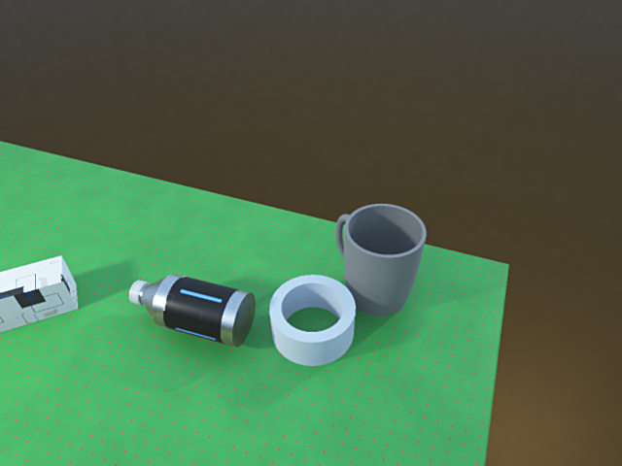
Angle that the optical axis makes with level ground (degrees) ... 42
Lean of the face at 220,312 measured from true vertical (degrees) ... 58
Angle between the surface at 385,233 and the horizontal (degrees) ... 88
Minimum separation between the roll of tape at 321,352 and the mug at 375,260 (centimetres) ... 1
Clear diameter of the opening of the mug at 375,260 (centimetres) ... 9
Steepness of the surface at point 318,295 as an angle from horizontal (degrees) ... 90
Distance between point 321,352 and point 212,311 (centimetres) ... 14
